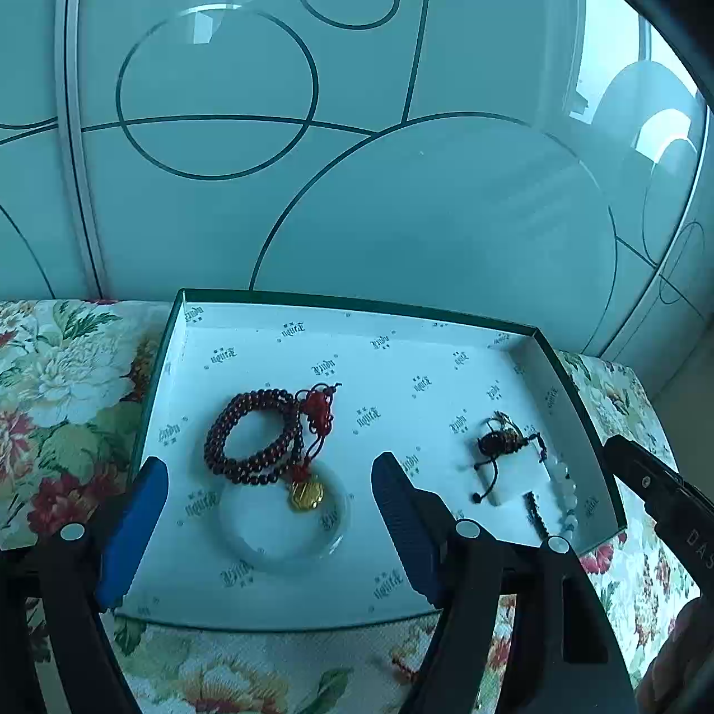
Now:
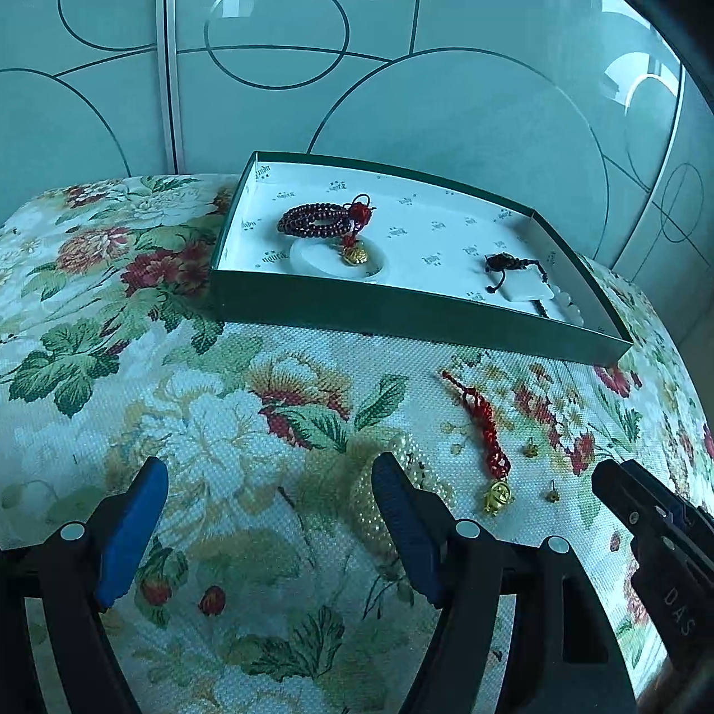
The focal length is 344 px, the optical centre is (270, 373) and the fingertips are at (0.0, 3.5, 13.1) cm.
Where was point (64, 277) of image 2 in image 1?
out of view
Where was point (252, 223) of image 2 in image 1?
[175, 427]
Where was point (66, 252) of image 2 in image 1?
out of view
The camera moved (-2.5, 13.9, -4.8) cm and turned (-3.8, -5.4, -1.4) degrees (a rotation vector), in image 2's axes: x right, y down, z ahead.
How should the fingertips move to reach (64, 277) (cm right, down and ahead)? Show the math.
In image 1: out of view, so can't triangulate
Depth ≈ 21.9 cm
Right of the camera ≈ -15.6 cm
Down from the camera ≈ -7.3 cm
Offset = (right, down, depth) − fingertips = (-15.6, -7.3, 21.9) − (0.0, 3.5, 13.1) = (-15.6, -10.8, 8.8) cm
If I closed now, would that point be between the fingertips? no
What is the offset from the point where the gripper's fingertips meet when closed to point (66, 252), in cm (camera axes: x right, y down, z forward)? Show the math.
In image 1: out of view, so can't triangulate
Depth ≈ 24.2 cm
Right of the camera ≈ -17.4 cm
Down from the camera ≈ -10.3 cm
Offset = (right, down, depth) − fingertips = (-17.4, -10.3, 24.2) − (0.0, 3.5, 13.1) = (-17.4, -13.8, 11.1) cm
If I closed now, would that point be between the fingertips? no
